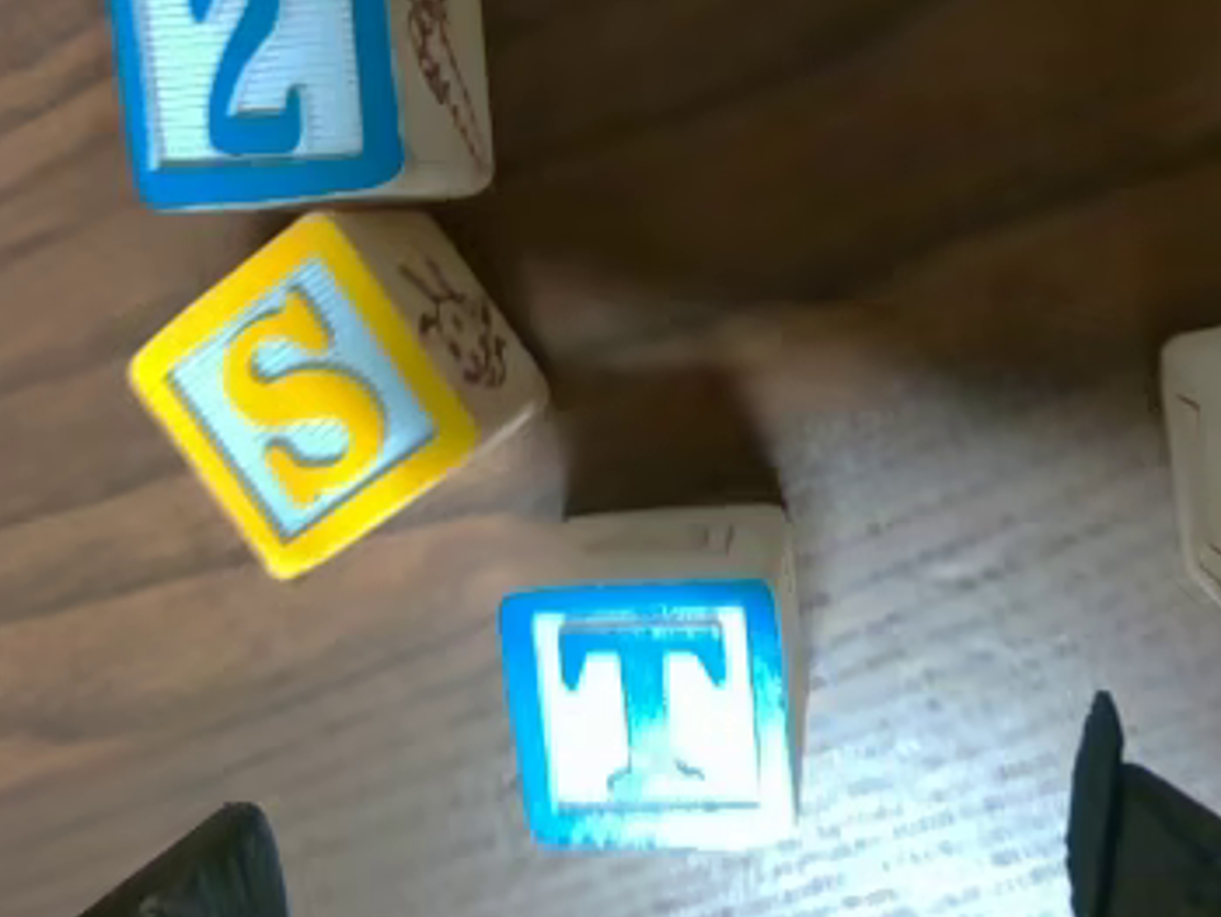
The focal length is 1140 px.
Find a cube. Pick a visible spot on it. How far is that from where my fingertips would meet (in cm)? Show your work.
Where the fingertips would meet: at (656, 893), depth ~ 9.5 cm
Cube: at (340, 374), depth ~ 12.0 cm
Ahead = object depth - fingertip depth = 12.0 - 9.5 = 2.5 cm
Right of the fingertips ~ -3.4 cm
Down from the fingertips ~ -4.6 cm
Total distance = sqrt(ahead**2 + right**2 + down**2) = sqrt(2.5**2 + (-3.4)**2 + (-4.6)**2) = 6.2 cm
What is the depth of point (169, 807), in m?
0.171
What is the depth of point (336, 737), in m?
0.164
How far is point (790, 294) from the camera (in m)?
0.141
